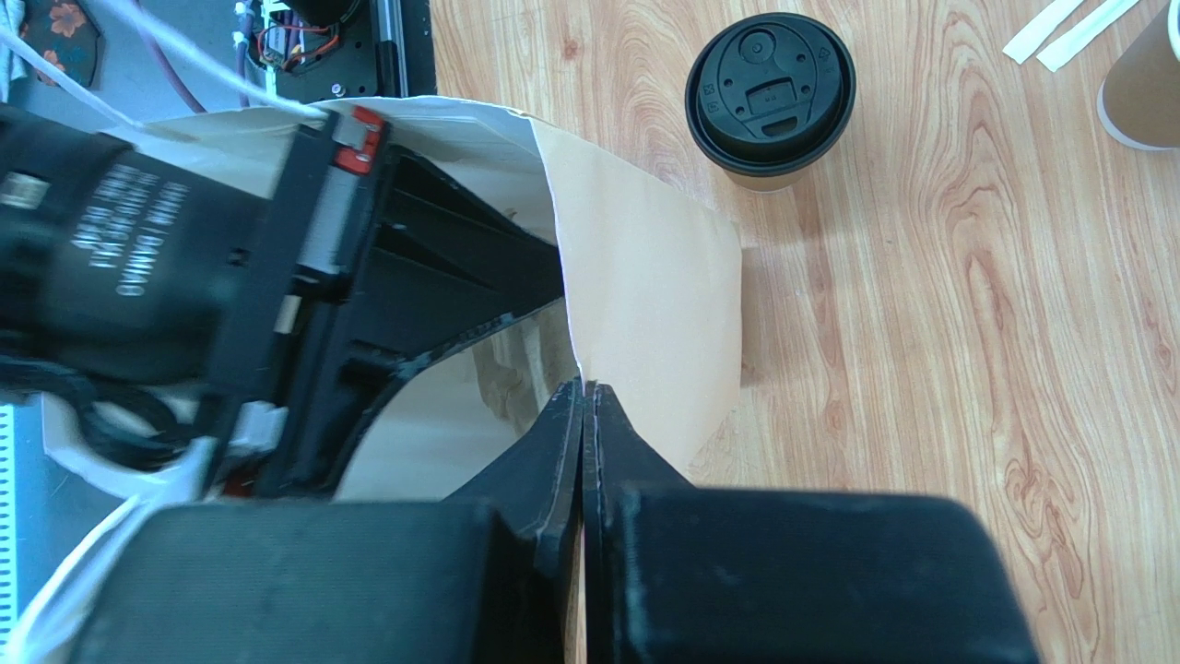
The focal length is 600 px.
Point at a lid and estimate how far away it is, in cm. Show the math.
Location: (772, 79)
Edges: (686, 94), (854, 94)
Span in pixels = 854 - 686 = 168 px
True span: about 8.8 cm
Distance = focal length * true span / span in pixels = 600 * 8.8 / 168 = 31.4 cm
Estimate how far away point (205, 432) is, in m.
0.122
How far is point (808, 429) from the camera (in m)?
0.390
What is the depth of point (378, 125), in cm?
15.9
